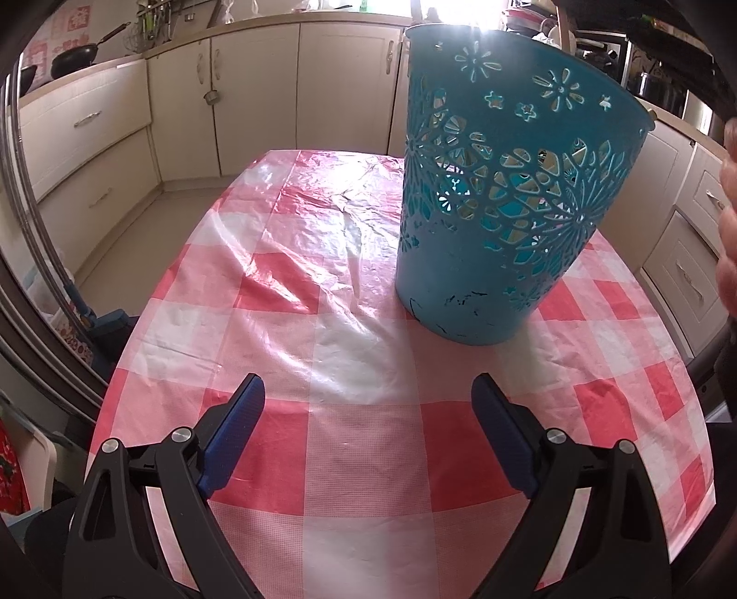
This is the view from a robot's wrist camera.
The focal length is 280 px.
distance from camera to the spot at 352,84?
A) 158.7 centimeters B) 42.2 centimeters C) 81.8 centimeters
C
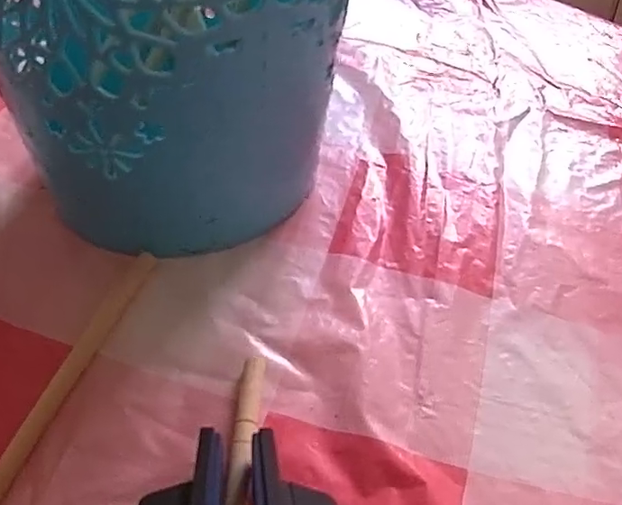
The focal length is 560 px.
distance from camera to the spot at 187,438?
A) 12.9 centimeters B) 8.8 centimeters
A
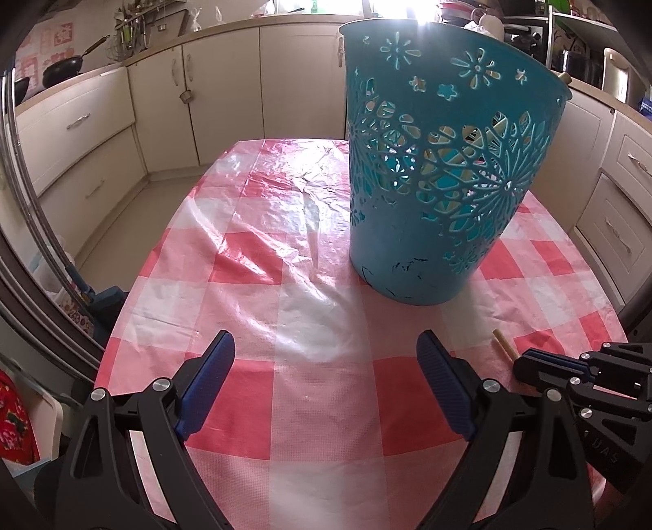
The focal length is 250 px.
distance from camera to the spot at 195,73?
A) 75.5 centimeters B) 50.3 centimeters
A
